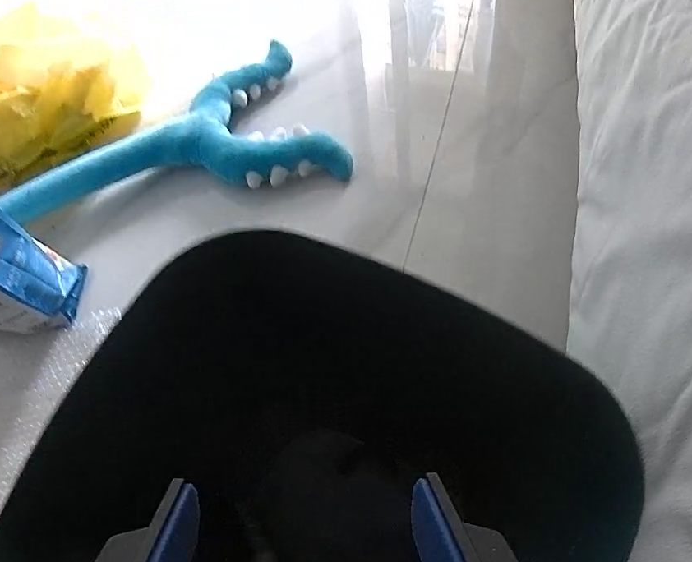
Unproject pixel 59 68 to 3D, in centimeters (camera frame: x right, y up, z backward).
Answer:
(-37.8, 30.7, -56.8)

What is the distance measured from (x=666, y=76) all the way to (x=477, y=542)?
0.217 m

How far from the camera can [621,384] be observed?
18.2 centimetres

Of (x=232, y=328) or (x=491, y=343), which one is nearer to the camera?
(x=491, y=343)

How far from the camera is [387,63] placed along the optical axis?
704mm

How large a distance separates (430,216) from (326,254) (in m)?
0.374

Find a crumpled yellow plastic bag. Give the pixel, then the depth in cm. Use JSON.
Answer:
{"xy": [43, 89], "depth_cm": 56.6}

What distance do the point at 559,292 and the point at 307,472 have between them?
0.316 m

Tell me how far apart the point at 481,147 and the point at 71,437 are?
56.4cm

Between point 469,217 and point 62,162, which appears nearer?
point 469,217

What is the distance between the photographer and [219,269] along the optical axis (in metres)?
0.212

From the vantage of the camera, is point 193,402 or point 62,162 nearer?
point 193,402

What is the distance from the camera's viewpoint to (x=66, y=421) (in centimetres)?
17.9

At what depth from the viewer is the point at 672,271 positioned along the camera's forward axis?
0.158m

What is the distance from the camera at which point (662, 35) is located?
0.193 meters

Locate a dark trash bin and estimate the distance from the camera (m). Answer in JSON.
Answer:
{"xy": [142, 376], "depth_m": 0.213}

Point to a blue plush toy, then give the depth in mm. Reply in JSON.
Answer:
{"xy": [207, 129], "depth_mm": 590}

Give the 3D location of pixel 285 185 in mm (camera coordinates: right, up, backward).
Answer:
(-70, 115, -595)

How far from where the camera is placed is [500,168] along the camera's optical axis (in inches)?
23.19

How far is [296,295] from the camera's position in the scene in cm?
22.1
